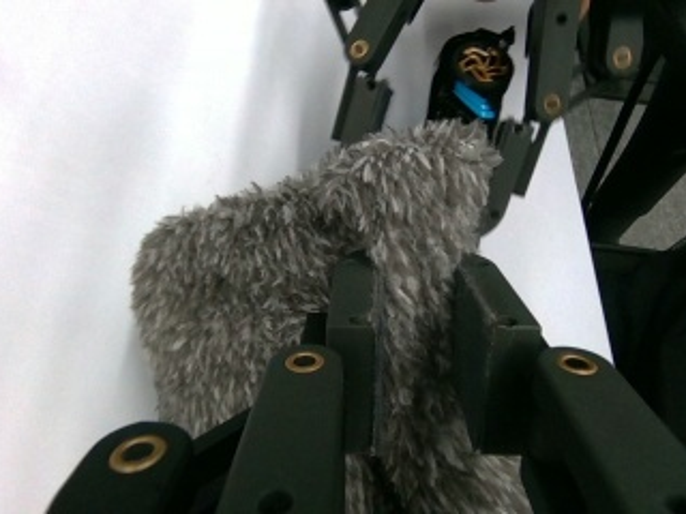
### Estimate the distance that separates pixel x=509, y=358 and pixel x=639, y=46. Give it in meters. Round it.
0.11m.

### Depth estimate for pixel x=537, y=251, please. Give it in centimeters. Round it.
20cm.

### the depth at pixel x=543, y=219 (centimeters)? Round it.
21cm.

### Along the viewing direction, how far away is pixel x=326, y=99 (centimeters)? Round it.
23cm.

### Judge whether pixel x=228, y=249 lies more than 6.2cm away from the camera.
Yes.

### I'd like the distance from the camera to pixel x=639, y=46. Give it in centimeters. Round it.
13cm.

